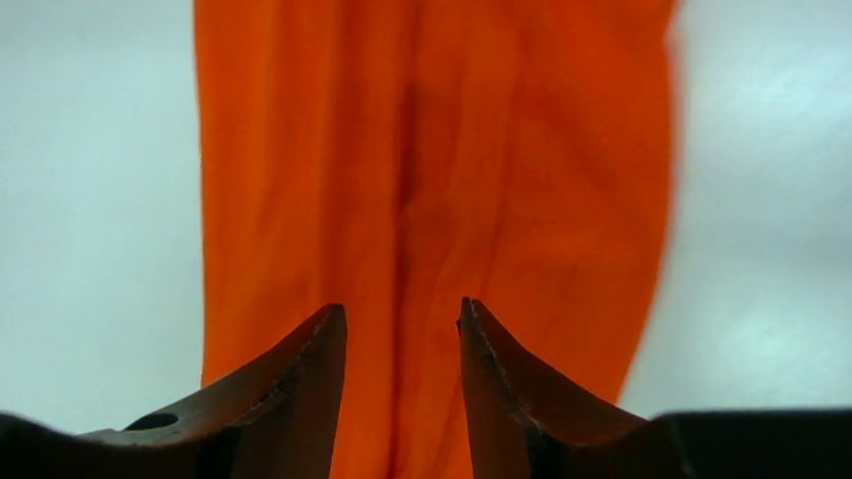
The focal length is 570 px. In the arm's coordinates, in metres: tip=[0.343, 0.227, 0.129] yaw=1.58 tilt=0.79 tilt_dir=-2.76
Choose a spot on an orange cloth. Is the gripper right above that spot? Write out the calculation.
Orange cloth: at (436, 69)
Going straight down, the gripper lands at: (486, 257)
Error right in the image ~ -0.021 m
Error up in the image ~ 0.076 m
Image right, in the arm's axes = (cos(yaw), sin(yaw)) = (cos(1.58), sin(1.58)) = (-0.009, 1.000)
Image up, in the arm's axes = (-sin(yaw), cos(yaw)) = (-1.000, -0.009)
Move = error right * image right + error up * image up = -0.021 * (-0.009, 1.000) + 0.076 * (-1.000, -0.009) = (-0.076, -0.022) m
Target = tip + move = (0.343, 0.227) + (-0.076, -0.022) = (0.267, 0.205) m
Length of the move = sqrt((-0.076)**2 + (-0.022)**2) = 0.079 m
Lined up (within 0.02 m)? 0.079 >= 0.02, so no
